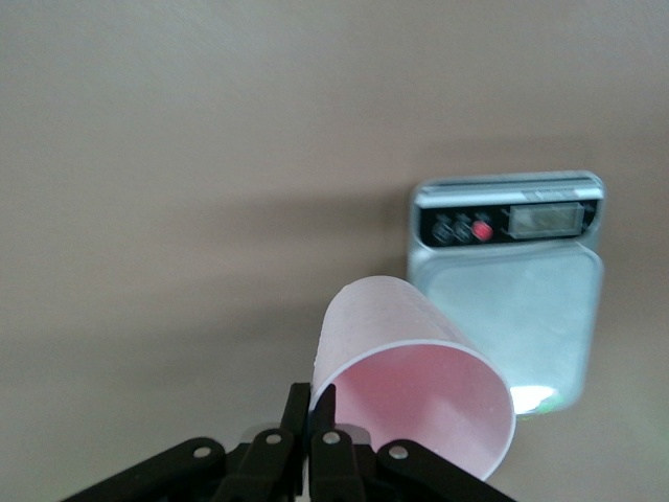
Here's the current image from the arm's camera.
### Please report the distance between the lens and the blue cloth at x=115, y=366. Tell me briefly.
I don't see a blue cloth.

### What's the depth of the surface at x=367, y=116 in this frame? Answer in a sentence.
Along the camera's viewing axis, the surface at x=367, y=116 is 10.9 inches out.

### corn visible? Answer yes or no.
No

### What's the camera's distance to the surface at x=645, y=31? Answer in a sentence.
The image puts the surface at x=645, y=31 at a depth of 11.1 inches.

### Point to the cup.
x=419, y=382

